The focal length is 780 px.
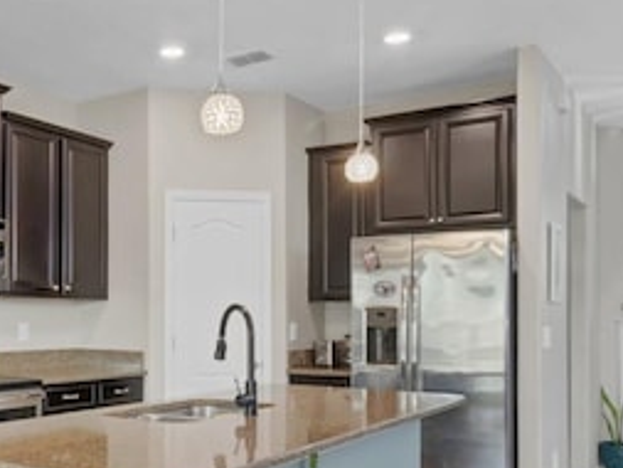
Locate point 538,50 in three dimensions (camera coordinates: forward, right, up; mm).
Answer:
(4953, 1209, 1010)

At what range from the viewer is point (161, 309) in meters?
5.14

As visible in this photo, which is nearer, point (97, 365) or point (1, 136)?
point (1, 136)

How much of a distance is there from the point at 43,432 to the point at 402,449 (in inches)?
74.0

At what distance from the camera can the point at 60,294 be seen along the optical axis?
15.7 feet

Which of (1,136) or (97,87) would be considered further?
(97,87)

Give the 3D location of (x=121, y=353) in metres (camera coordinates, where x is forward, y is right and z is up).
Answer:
(5.16, -1.29, -0.81)

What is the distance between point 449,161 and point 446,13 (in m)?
1.11

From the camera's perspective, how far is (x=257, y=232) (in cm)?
543

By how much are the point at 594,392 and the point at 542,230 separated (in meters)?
2.50

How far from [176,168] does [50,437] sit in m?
3.46

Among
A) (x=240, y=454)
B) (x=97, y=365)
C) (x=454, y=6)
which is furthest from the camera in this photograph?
(x=97, y=365)

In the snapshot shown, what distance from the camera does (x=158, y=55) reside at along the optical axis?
15.2ft

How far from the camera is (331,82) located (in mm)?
5419

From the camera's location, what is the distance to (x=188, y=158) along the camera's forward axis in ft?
17.5

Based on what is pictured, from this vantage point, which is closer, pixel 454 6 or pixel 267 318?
pixel 454 6

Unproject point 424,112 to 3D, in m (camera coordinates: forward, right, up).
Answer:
(5.25, 0.65, 0.74)

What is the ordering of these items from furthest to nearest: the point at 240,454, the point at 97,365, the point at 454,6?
the point at 97,365, the point at 454,6, the point at 240,454

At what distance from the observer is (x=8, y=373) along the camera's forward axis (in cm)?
457

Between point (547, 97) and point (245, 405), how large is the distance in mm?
3222

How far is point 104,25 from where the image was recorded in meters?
4.14

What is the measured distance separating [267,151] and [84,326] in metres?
1.76

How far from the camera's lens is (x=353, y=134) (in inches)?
241
